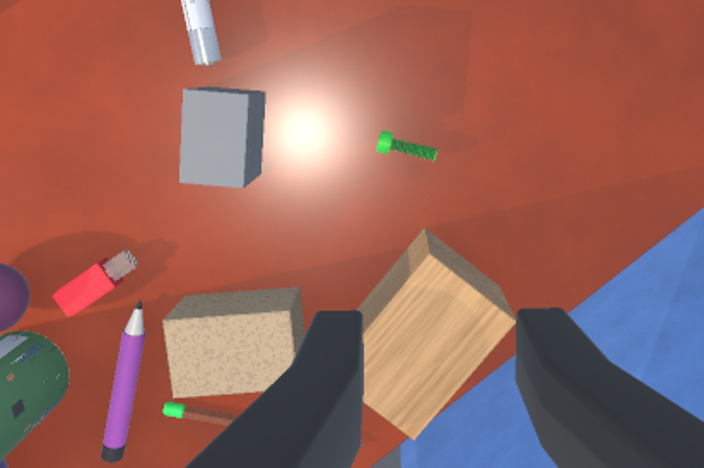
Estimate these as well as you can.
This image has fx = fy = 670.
How far is the bolt in front of your fingers, counting only the direction they point? Report lengths in centimetres. Answer in JSON.
Answer: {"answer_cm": 24.2}
How far would my fingertips travel in a straight line to get to the block at (221,135)? Report lengths in centimetres. Answer in JSON.
Answer: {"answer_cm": 22.7}
Going 12 cm along the direction the fingers point: short of the marker at (123,388) still? Answer in JSON.
Answer: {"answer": true}
What's the approach distance from the fingertips to the block at (428,332)? Report lengths in centimetres. Answer in JSON.
Answer: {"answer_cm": 19.3}
How far should the fingers shift up or down, in the wrist frame, to be in line with the bolt? Report lengths in centimetres. Answer in JSON. Count up as positive.
Answer: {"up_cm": 0.2}
In this image, is the box at (233,340) less than 14 cm from the tips of the fingers? Answer in JSON.
Answer: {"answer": false}
Need to align with the marker at (123,388): what's my horizontal and vertical correction? Report lengths in centimetres. Answer in JSON. Positive means right and up.
Answer: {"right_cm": -16.1, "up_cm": -13.8}
